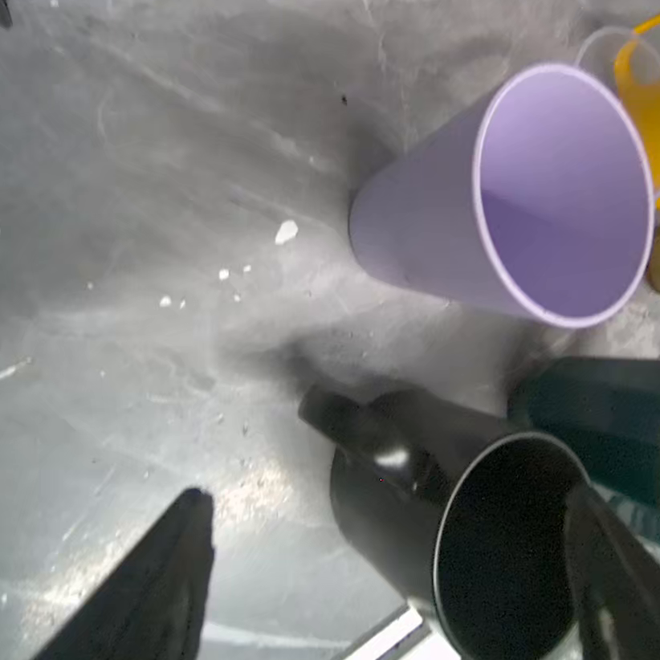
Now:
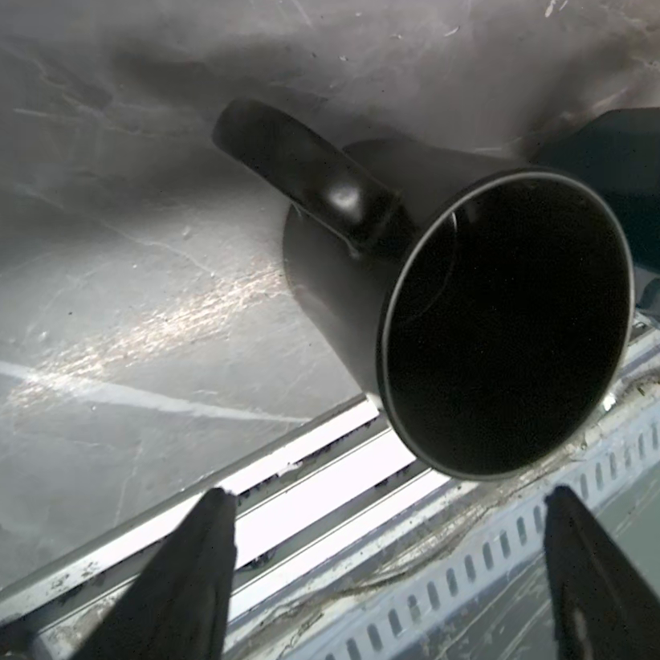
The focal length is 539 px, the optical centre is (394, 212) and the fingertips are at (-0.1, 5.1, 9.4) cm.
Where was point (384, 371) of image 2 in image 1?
[437, 590]
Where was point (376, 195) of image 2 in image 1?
[419, 456]
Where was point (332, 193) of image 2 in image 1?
[388, 456]
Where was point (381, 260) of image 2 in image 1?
[425, 503]
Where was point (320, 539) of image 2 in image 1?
out of view
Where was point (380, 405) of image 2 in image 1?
[430, 610]
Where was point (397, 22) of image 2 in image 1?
[407, 303]
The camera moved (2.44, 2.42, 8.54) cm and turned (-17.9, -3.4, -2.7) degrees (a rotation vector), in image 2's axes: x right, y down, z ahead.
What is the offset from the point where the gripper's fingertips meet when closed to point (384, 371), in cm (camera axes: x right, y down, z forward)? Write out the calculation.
Same point in image 1: (437, 590)
Lens distortion: small
Without the rotation = (437, 590) rotated by (17.9, 3.4, 2.7) degrees = (449, 381)
Parallax in x = 449 - 384 = 65 px
Pixels from centre = 449 - 394 = 55 px
Depth = (focal length * move right - pixels from centre * move ahead) / parallax = (539 * 2.44 - 55 * 8.54) / 65 = (1315.16 - 469.7) / 65 = 845.46 / 65 = 13.0 cm
Right of the camera ≈ -0.2 cm
Down from the camera ≈ 3.6 cm
From the fingertips = (right, down, depth) - fingertips = (-0.2, 3.6, 13.0) - (-0.1, 5.1, 9.4) = (-0.1, -1.5, 3.6) cm
Is that point where the fingertips would close? no
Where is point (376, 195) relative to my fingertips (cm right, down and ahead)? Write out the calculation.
Same point in image 1: (419, 456)
Lens distortion: small, but non-square pixels can throw off triangulation
Depth by eye ≈ 13.6 cm
Right of the camera = (x - centre x) * depth / focal length = (376 - 394) * 13.6 / 539 = -0.5 cm
Down from the camera = (y - centre y) * depth / focal length = (195 - 212) * 13.6 / 539 = -0.4 cm
From the fingertips = (right, down, depth) - fingertips = (-0.5, -0.4, 13.6) - (-0.1, 5.1, 9.4) = (-0.4, -5.5, 4.2) cm
Is that point where the fingertips would close? no
